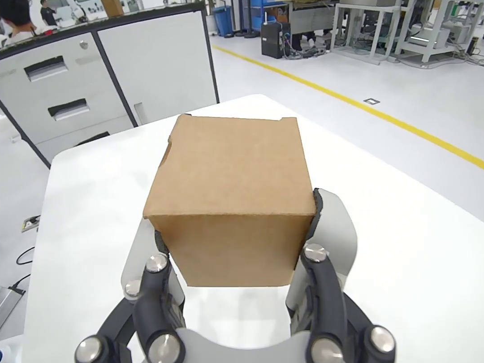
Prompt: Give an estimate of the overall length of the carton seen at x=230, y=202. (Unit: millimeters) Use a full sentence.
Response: Lengthwise, the carton seen at x=230, y=202 comes in at around 111 millimeters.

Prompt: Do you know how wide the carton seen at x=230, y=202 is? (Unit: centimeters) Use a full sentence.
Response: Width-wise, the carton seen at x=230, y=202 comes in at 7.7 centimeters.

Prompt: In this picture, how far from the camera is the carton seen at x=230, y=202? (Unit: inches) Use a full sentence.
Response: Along the camera's viewing axis, the carton seen at x=230, y=202 is 3.9 inches out.

